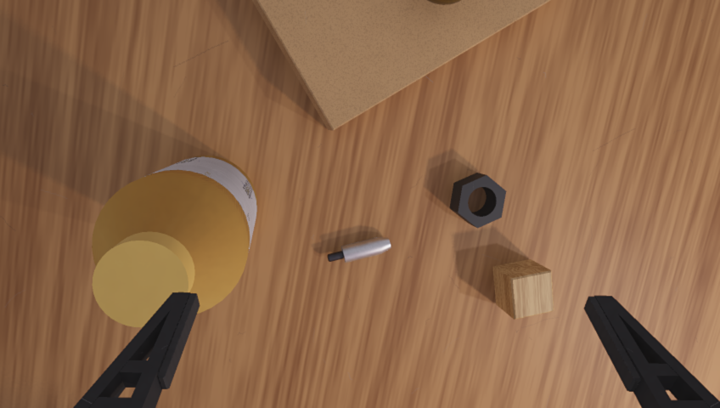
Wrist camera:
lens-to-surface at (121, 395) distance (mm): 328
camera-to-cube at (523, 288) distance (mm): 332
depth reading for the bottle at (173, 238) (mm): 172
farther from camera (the plug at (361, 250) vs the surface at (227, 291)): plug at (361, 250)
distance from camera to the surface at (700, 88) (mm): 363
distance from camera to the surface at (169, 42) (mm): 297
